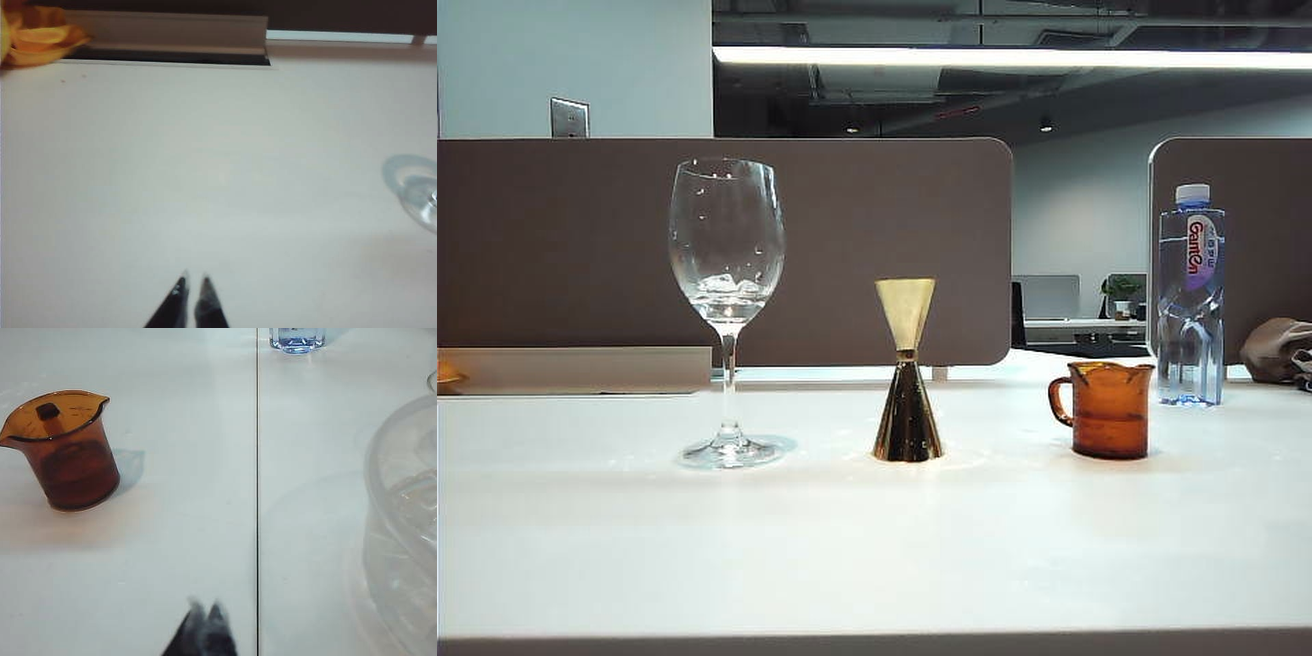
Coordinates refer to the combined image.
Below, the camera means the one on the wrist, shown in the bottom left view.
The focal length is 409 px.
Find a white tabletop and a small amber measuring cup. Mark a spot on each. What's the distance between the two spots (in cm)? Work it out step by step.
White tabletop: pixel (179, 534), depth ≈ 25.7 cm
Small amber measuring cup: pixel (66, 454), depth ≈ 25.3 cm
Difference in the image plane ≈ 8.5 cm
Depth difference = 25.7 − 25.3 = 0.4 cm
Total distance = √(difference in the image plane² + depth difference²) = √(8.5² + 0.4²) = 8.5 cm
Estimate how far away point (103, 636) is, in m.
0.208
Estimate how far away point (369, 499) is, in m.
0.267
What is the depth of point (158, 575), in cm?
23.4
